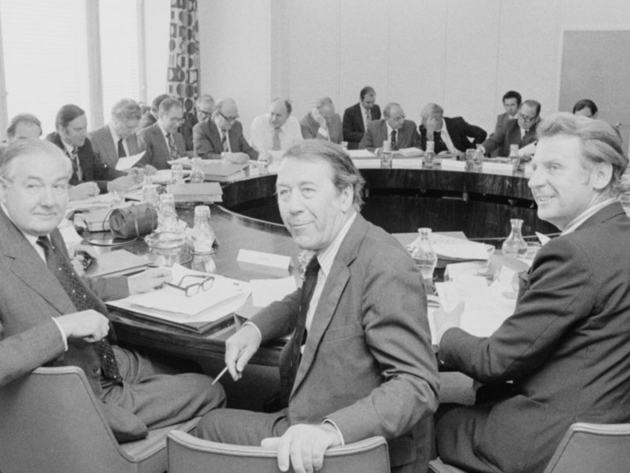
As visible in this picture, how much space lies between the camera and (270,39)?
842 cm

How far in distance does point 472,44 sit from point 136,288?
7.81 m

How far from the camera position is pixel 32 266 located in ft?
6.10

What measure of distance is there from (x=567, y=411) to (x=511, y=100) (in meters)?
6.41

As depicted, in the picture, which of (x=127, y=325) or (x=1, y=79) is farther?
(x=1, y=79)

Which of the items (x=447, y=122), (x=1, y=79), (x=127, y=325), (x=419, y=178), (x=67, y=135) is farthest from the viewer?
(x=447, y=122)

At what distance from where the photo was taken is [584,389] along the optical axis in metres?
1.60

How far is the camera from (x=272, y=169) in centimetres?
540

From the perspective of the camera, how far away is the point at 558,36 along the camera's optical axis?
350 inches

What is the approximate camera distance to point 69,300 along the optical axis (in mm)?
1905

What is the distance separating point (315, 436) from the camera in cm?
128

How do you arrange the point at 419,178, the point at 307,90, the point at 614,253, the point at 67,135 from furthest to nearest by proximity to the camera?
the point at 307,90, the point at 419,178, the point at 67,135, the point at 614,253

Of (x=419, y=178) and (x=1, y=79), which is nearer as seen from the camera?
(x=419, y=178)

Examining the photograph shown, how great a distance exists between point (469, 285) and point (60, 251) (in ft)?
4.46

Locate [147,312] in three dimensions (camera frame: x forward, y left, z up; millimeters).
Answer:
(2154, 520, -237)

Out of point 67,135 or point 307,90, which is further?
point 307,90

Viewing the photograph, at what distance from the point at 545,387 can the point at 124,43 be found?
791 cm

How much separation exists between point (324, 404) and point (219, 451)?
1.41ft

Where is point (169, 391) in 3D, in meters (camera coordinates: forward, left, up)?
(2.07, 0.43, -0.46)

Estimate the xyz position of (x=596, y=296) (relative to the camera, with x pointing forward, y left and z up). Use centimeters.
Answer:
(156, -64, -14)

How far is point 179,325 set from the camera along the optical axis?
6.80 feet

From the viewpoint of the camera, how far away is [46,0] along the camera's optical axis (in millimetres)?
7188

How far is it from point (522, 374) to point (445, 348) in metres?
0.22
